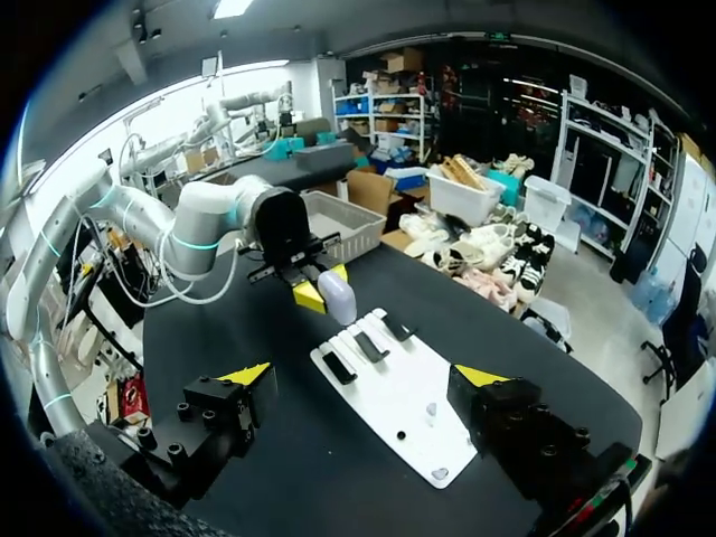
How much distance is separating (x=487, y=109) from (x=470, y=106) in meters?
0.280

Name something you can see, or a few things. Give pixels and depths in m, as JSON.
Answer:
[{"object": "case", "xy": [337, 298], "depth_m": 0.218}, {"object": "board", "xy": [392, 408], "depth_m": 0.300}]

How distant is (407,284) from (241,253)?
0.342 meters

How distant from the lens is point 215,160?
2.441 metres

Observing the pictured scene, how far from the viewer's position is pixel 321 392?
332mm

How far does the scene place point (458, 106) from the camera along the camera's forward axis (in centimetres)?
273.9

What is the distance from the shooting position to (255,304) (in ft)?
1.581

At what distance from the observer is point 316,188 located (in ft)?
4.654

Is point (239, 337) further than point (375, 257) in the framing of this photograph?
No

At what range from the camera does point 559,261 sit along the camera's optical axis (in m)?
1.757

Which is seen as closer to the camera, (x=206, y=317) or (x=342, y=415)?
(x=342, y=415)

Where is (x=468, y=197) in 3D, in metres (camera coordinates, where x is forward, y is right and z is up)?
(1.100, 0.552, 0.439)

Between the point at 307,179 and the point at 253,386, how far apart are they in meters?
1.410

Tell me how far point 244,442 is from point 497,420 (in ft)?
0.301

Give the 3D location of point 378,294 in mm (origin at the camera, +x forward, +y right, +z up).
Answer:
(489, 32, -29)

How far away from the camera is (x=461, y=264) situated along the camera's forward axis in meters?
0.831

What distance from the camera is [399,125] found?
334.0 centimetres

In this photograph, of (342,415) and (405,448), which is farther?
(342,415)
